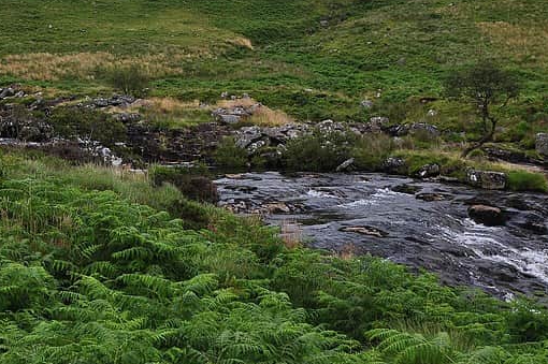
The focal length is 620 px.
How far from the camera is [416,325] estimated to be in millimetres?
9130

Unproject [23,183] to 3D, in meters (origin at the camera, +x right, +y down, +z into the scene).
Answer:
(-4.93, 0.00, 12.35)

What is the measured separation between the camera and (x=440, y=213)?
62.2ft

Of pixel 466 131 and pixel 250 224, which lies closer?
pixel 250 224

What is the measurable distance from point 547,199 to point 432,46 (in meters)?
31.1

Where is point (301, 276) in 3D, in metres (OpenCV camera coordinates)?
(0.46, 1.57, 10.62)

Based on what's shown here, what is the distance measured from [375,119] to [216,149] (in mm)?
10117

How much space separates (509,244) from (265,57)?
37701 millimetres

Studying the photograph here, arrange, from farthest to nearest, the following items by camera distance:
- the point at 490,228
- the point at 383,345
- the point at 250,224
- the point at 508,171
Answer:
the point at 508,171 → the point at 490,228 → the point at 250,224 → the point at 383,345

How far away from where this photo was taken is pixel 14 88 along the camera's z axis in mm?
37604

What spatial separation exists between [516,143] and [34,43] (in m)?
39.6

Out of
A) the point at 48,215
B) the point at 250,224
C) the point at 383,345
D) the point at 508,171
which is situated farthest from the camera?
the point at 508,171

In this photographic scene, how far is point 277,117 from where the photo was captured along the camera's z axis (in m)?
33.0

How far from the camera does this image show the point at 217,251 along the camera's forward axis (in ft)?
36.5

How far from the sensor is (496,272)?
1445 centimetres

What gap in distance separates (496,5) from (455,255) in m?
49.4

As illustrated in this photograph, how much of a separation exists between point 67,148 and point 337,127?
44.8 feet

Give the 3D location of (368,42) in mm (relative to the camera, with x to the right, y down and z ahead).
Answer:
(8152, -12128, 52787)

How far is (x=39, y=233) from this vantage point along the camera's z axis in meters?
10.5

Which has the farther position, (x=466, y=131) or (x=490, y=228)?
(x=466, y=131)

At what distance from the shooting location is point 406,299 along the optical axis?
32.6 ft

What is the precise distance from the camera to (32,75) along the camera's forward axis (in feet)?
137

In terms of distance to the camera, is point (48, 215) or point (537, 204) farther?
point (537, 204)
